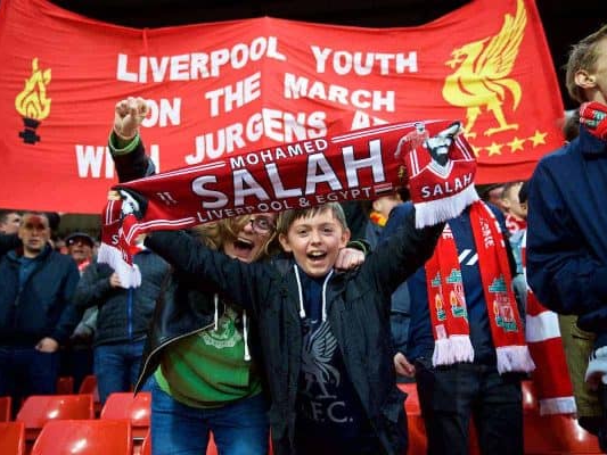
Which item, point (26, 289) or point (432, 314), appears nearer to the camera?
point (432, 314)

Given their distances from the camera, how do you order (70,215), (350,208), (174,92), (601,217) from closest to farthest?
(601,217), (350,208), (174,92), (70,215)

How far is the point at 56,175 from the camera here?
403cm

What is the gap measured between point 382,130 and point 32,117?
271 cm

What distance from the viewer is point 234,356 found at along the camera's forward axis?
2255 mm

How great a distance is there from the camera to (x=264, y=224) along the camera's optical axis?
247cm

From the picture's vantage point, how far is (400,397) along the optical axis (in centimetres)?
208

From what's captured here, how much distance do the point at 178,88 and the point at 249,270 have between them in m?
2.49

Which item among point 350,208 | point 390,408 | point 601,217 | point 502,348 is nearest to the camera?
point 601,217

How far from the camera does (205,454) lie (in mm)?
2312

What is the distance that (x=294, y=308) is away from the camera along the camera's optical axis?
84.2 inches

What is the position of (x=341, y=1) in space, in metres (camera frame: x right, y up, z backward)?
(0.60, 3.63, -11.47)

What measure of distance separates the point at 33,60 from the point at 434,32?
8.11 feet

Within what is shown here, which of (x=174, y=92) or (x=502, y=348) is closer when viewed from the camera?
(x=502, y=348)

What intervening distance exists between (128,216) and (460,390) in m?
1.34

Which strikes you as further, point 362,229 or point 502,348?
point 362,229

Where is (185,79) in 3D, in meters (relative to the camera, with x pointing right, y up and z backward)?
(-0.74, 0.93, -4.45)

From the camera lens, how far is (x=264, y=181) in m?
2.25

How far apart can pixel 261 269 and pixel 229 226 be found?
262mm

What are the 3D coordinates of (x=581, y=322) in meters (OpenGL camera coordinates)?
(0.64, -0.22, -1.66)

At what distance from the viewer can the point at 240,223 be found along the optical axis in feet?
7.96

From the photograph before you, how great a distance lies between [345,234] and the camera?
2.37m

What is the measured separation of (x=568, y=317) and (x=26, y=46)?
3.45 m
